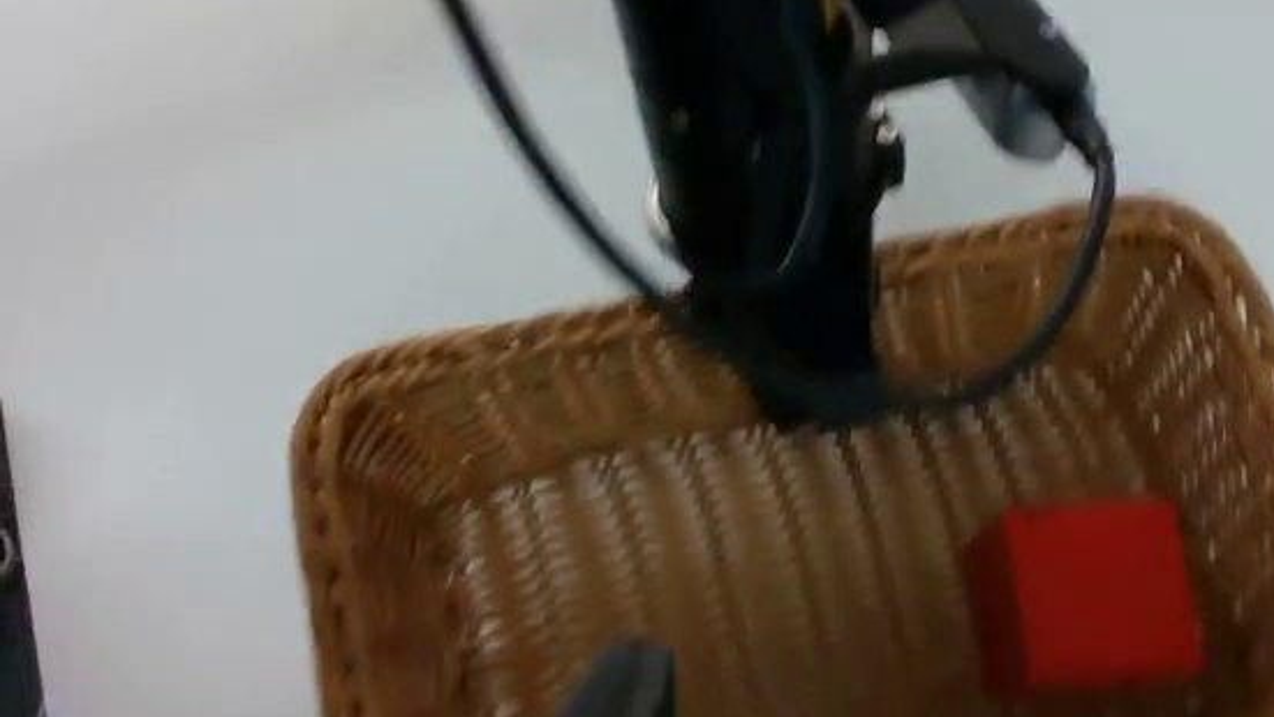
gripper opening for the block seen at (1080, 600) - 7.6 cm
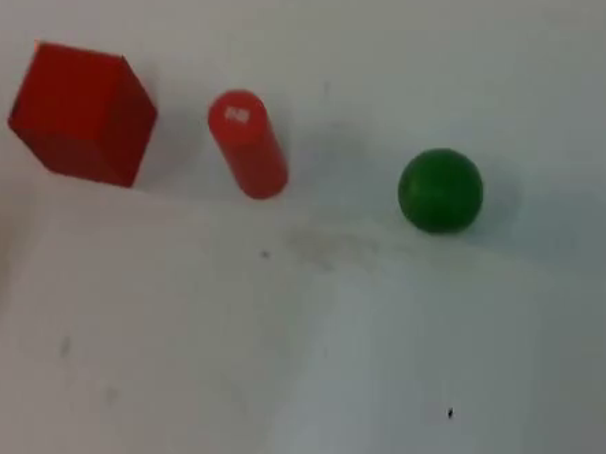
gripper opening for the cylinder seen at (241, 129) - 2.7 cm
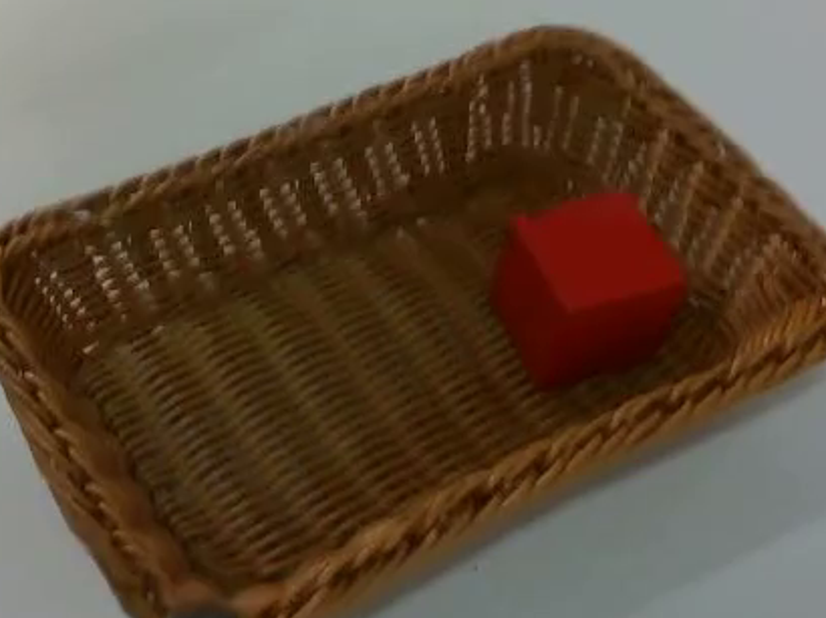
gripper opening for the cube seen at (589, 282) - 7.2 cm
